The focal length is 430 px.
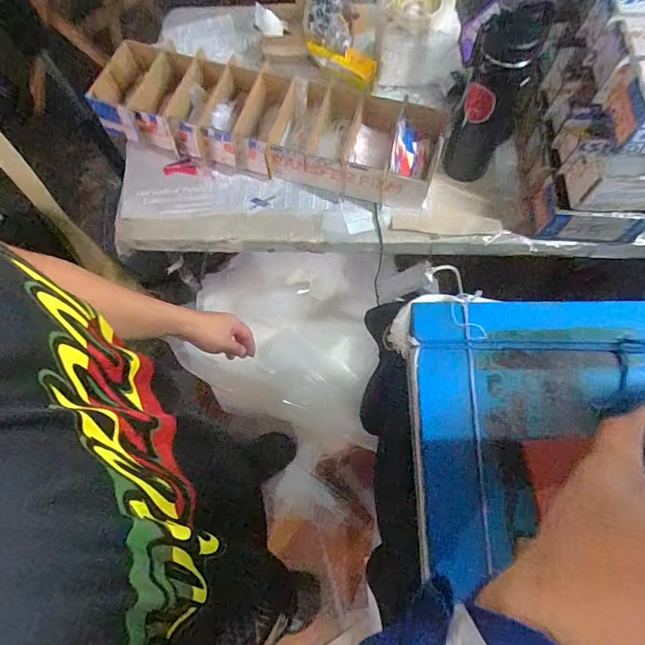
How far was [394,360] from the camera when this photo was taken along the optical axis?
30.53 inches

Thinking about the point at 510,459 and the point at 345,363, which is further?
the point at 345,363

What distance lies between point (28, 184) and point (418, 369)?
1.055 meters

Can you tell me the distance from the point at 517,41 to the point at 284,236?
0.427m

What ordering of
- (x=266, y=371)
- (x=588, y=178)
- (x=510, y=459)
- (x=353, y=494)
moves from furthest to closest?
(x=353, y=494)
(x=266, y=371)
(x=588, y=178)
(x=510, y=459)

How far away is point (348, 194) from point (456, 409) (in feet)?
1.580

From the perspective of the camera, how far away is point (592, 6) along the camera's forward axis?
0.640 meters

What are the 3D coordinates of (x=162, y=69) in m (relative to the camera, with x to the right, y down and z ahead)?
(-0.313, -0.494, 0.848)

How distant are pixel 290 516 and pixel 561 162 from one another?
113.2 centimetres

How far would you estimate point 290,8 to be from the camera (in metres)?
0.878

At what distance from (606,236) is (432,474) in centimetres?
55.5

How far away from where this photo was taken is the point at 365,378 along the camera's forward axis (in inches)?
45.20

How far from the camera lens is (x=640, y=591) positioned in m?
0.204

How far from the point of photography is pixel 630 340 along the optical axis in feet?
1.384

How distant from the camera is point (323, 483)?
4.320ft

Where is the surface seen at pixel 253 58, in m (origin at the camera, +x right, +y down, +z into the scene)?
(-0.146, -0.555, 0.911)

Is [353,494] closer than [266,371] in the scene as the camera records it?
No

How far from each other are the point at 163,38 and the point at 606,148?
85.9 cm

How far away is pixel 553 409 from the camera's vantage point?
402 mm

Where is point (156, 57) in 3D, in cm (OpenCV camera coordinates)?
(-32.2, -51.3, 83.9)

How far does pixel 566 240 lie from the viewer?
72.6cm

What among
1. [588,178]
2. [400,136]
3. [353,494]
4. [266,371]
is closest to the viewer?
[588,178]

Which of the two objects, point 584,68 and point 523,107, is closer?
point 584,68
